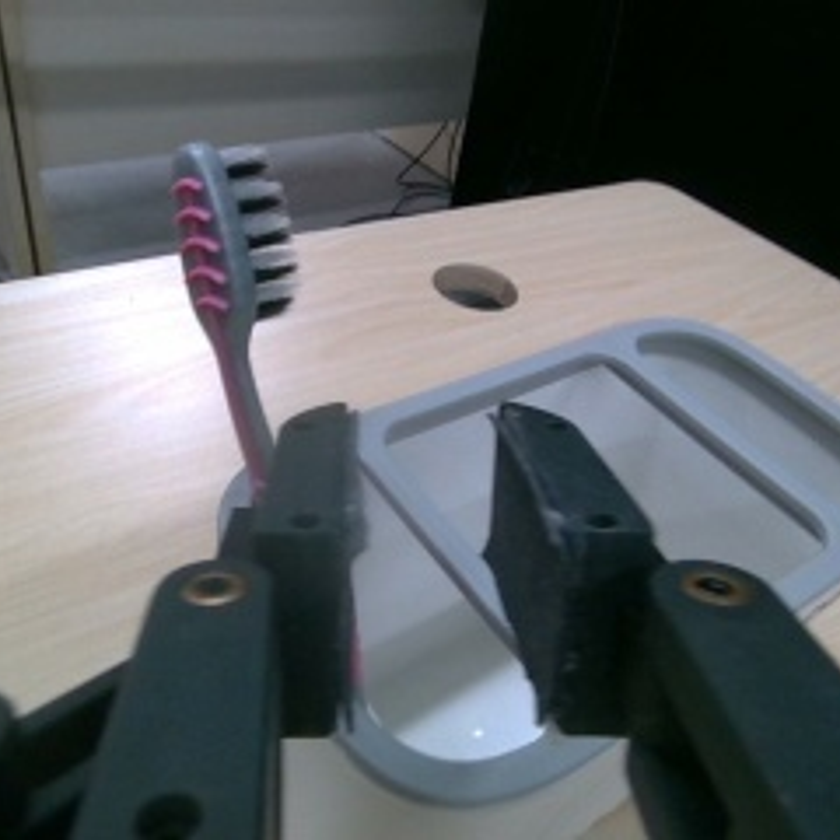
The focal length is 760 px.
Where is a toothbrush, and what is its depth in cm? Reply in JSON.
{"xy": [236, 264], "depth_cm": 13.3}
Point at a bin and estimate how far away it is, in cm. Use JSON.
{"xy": [831, 449], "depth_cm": 17.9}
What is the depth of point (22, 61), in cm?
120.9
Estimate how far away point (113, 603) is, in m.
0.246
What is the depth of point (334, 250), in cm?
43.6
